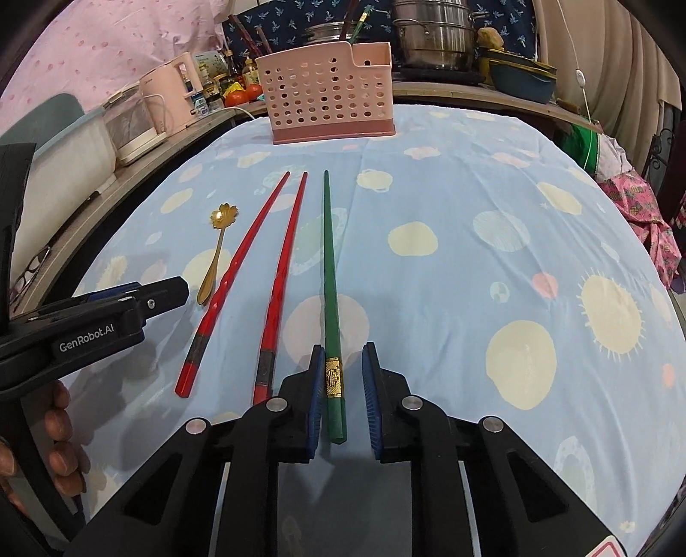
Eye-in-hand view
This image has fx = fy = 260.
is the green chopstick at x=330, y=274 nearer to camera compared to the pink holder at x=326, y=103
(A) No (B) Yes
(B) Yes
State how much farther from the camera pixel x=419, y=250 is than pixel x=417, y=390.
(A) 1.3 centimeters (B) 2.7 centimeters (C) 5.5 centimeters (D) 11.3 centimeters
(C) 5.5 centimeters
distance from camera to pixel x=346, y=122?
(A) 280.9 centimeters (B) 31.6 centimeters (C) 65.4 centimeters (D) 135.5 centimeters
(B) 31.6 centimeters
